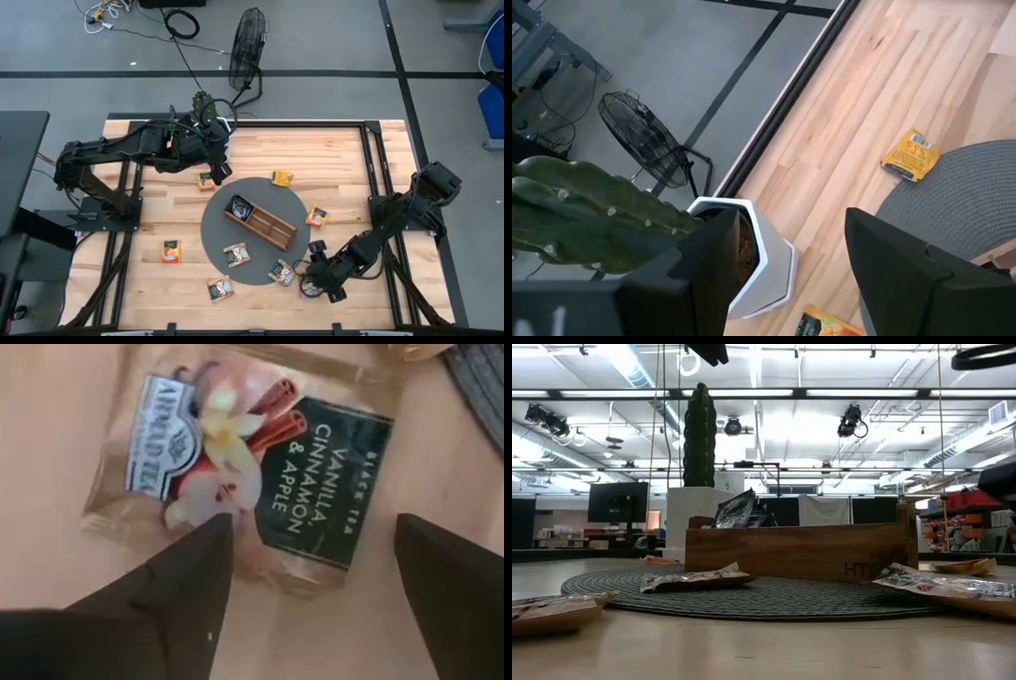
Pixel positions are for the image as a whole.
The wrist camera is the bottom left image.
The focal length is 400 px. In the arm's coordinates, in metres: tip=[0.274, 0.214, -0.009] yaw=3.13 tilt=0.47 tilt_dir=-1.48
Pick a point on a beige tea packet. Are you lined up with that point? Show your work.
Beige tea packet: pixel (242, 467)
Where the gripper would land: (319, 530)
Error right in the picture ~ -0.021 m
Error up in the picture ~ 0.017 m
Picture right, in the arm's axes = (cos(yaw), sin(yaw)) = (cos(3.13), sin(3.13)) = (-1.000, 0.012)
Picture up, in the arm's axes = (-sin(yaw), cos(yaw)) = (-0.012, -1.000)
Move = error right * picture right + error up * picture up = -0.021 * (-1.000, 0.012) + 0.017 * (-0.012, -1.000) = (0.021, -0.017) m
Goal = tip + move = (0.274, 0.214) + (0.021, -0.017) = (0.295, 0.197) m
Length of the move = sqrt(0.021**2 + (-0.017)**2) = 0.027 m
Lined up (within 0.02 m)? 0.027 >= 0.02, so no
